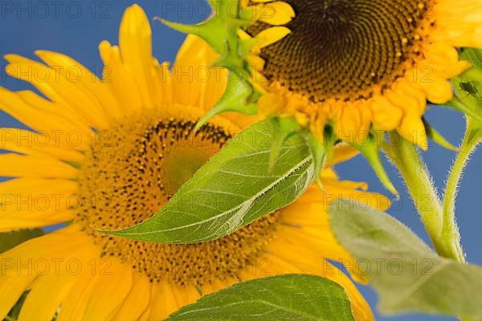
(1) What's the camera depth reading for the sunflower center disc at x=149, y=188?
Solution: 25.6 inches
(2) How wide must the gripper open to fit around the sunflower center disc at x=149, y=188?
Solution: 3.9 inches
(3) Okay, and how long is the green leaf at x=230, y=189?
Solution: 3.6 inches
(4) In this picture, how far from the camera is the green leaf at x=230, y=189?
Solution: 19.7 inches
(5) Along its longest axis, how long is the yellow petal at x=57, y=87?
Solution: 2.7 inches
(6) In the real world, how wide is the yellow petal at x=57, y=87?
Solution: 0.6 inches
